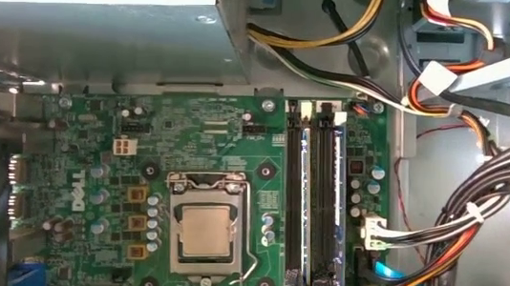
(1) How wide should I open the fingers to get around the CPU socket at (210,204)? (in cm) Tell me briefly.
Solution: The width across the CPU socket at (210,204) works out to 4.7 cm.
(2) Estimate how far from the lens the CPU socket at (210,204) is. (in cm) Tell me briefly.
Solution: The distance between the lens and the CPU socket at (210,204) is 24.3 cm.
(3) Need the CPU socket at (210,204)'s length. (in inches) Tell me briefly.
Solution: The physical length of the CPU socket at (210,204) comes to roughly 2.6 in.
